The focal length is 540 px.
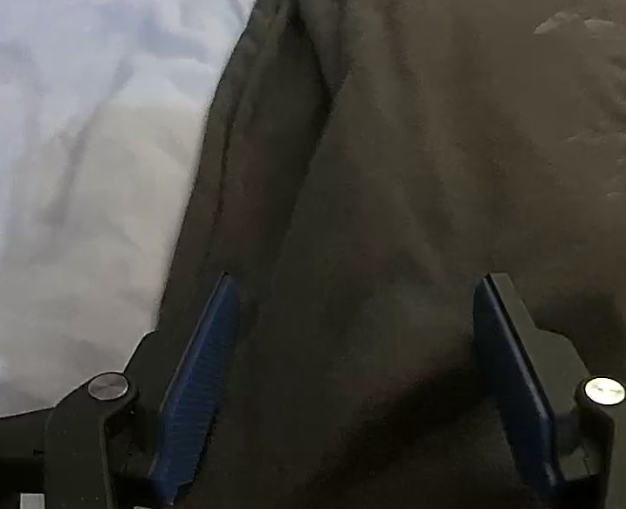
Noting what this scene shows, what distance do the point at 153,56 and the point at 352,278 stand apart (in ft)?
0.41

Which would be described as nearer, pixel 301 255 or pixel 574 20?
pixel 301 255

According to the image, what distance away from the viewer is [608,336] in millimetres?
123

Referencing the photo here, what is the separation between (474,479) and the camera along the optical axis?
0.11 metres

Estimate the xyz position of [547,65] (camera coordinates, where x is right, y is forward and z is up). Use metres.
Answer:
(0.086, 0.175, 0.067)

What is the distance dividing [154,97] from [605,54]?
174 mm

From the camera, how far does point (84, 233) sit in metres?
0.15

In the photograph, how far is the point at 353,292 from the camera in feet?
0.41

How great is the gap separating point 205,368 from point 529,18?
184mm

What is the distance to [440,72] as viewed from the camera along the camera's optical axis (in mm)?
168

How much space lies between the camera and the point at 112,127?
16.8 cm

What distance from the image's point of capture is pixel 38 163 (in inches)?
6.21

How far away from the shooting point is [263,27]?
0.20 m

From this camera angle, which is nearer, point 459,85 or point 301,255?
point 301,255

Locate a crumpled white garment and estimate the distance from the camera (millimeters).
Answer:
(12, 114), 167 millimeters

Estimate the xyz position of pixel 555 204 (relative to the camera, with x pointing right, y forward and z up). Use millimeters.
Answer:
(64, 132, 12)

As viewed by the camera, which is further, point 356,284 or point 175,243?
point 175,243

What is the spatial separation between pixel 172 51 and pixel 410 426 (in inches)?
6.24

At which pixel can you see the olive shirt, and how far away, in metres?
[492, 114], 0.158 metres
